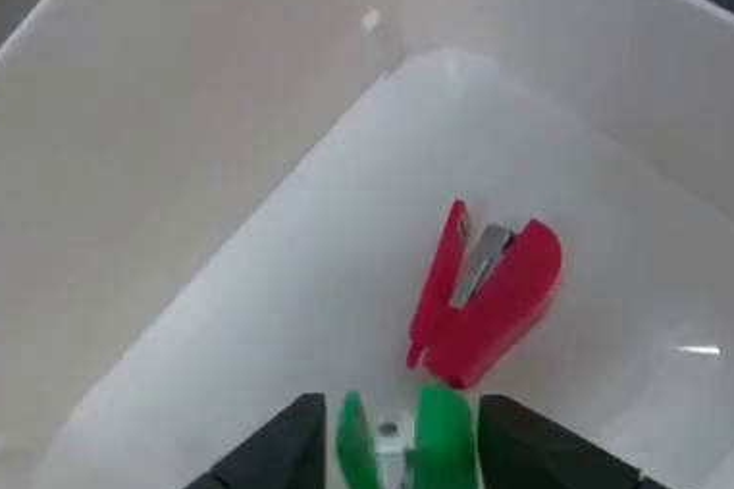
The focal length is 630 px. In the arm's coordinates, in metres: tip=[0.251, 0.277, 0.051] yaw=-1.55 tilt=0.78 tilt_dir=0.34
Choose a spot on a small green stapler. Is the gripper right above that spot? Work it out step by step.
Small green stapler: pixel (407, 480)
Going straight down, the gripper lands at: (406, 436)
Error right in the picture ≈ 0.001 m
Error up in the picture ≈ -0.008 m
Picture right, in the arm's axes = (cos(yaw), sin(yaw)) = (cos(-1.55), sin(-1.55)) = (0.021, -1.000)
Picture up, in the arm's axes = (-sin(yaw), cos(yaw)) = (1.000, 0.021)
Move = error right × picture right + error up × picture up = 0.001 × (0.021, -1.000) + (-0.008) × (1.000, 0.021) = (-0.008, -0.001) m
Goal = tip + move = (0.251, 0.277) + (-0.008, -0.001) = (0.243, 0.276) m
Distance to move = √((-0.008)² + (-0.001)²) = 0.008 m
Lined up (within 0.02 m)? 0.008 < 0.02, so yes
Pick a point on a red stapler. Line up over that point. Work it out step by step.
Red stapler: pixel (480, 293)
Going straight down, the gripper lands at: (406, 436)
Error right in the picture ≈ 0.013 m
Error up in the picture ≈ 0.037 m
Picture right, in the arm's axes = (cos(yaw), sin(yaw)) = (cos(-1.55), sin(-1.55)) = (0.021, -1.000)
Picture up, in the arm's axes = (-sin(yaw), cos(yaw)) = (1.000, 0.021)
Move = error right × picture right + error up × picture up = 0.013 × (0.021, -1.000) + 0.037 × (1.000, 0.021) = (0.037, -0.012) m
Goal = tip + move = (0.251, 0.277) + (0.037, -0.012) = (0.288, 0.265) m
Distance to move = √(0.037² + (-0.012)²) = 0.039 m
Lined up already (within 0.02 m)? 0.039 ≥ 0.02, so no
